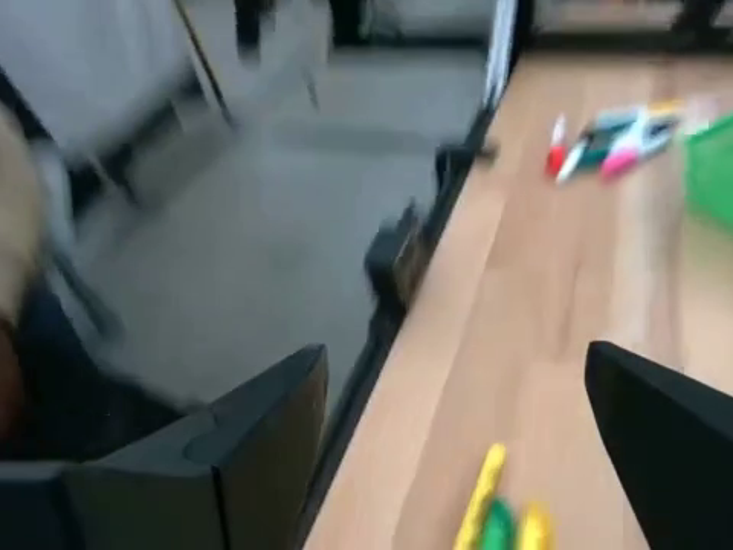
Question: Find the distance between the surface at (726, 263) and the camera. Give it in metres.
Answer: 0.317 m

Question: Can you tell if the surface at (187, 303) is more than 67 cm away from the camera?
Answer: Yes

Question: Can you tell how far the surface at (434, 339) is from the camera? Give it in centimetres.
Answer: 33.0 cm

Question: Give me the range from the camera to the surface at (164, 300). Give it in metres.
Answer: 1.590 m

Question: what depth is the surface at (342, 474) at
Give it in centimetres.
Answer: 28.0 cm

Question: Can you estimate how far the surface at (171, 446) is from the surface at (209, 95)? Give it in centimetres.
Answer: 277.6 cm

